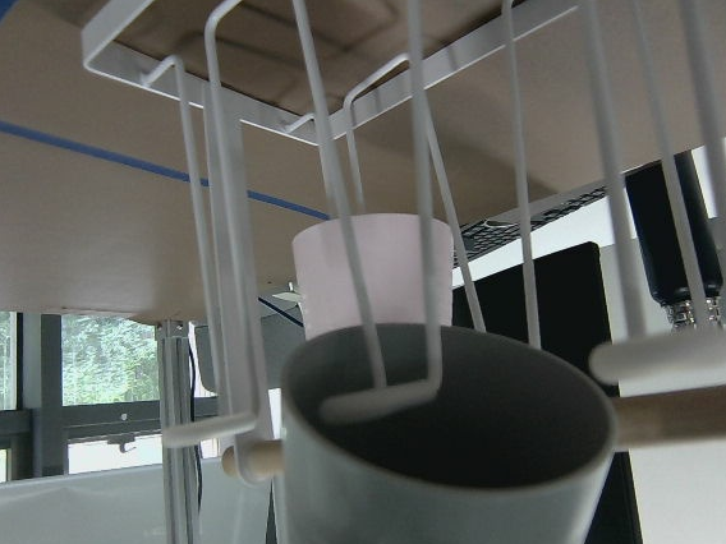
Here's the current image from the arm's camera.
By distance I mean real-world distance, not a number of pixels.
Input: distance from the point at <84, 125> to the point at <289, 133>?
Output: about 102 millimeters
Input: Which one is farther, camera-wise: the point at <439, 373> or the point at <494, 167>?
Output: the point at <494, 167>
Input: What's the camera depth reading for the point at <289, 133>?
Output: about 313 millimeters
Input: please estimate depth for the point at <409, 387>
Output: about 135 millimeters
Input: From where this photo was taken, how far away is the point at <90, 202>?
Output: about 393 millimeters
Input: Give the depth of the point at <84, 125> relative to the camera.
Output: about 300 millimeters
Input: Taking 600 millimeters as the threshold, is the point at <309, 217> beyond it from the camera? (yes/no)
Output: no
